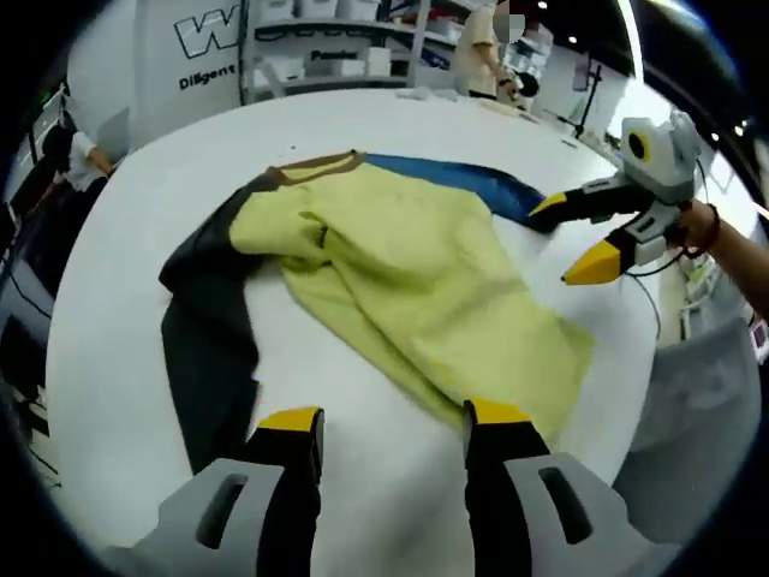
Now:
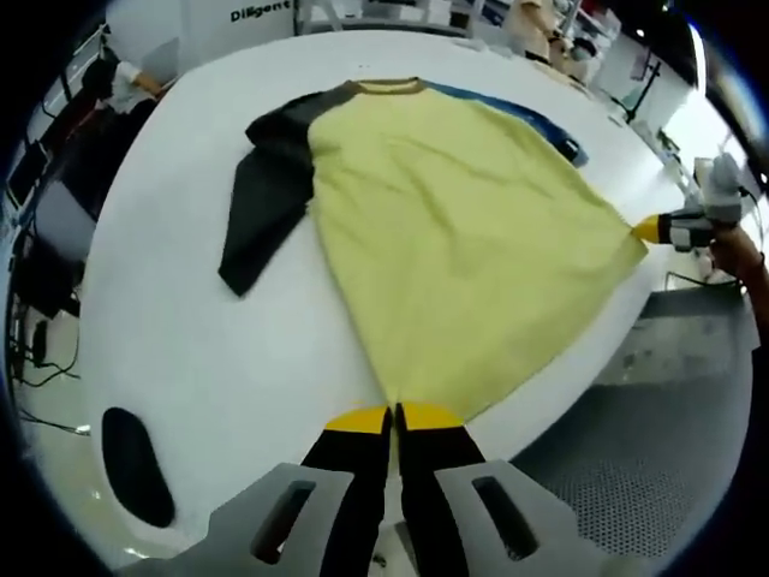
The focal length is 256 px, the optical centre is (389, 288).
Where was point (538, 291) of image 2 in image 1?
hidden
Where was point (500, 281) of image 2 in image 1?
hidden
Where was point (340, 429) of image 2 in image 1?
on the gripper
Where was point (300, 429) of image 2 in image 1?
out of view
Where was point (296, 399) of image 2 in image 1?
out of view
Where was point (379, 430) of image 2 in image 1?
on the gripper
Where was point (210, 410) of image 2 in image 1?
out of view
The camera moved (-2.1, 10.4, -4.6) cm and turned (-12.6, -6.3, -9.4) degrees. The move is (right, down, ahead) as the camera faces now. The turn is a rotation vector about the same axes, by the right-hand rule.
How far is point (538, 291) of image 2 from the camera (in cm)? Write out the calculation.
Match in image 1: hidden, so can't triangulate
Estimated depth ≈ 16.7 cm
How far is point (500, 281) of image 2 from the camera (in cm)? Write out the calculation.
Match in image 1: hidden, so can't triangulate
Estimated depth ≈ 16.7 cm
